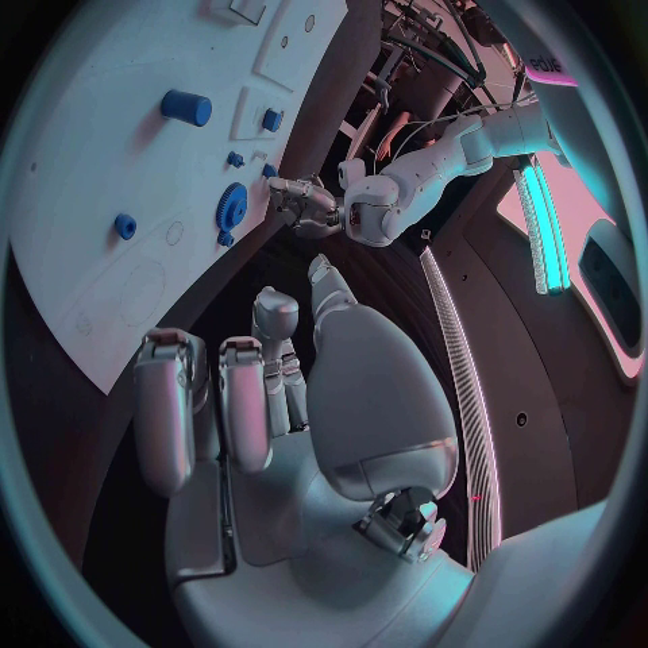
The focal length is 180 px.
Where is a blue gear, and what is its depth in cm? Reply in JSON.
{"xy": [232, 205], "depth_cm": 21.2}
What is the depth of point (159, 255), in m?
0.140
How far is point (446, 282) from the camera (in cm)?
185.8
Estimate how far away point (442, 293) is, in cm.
185.2
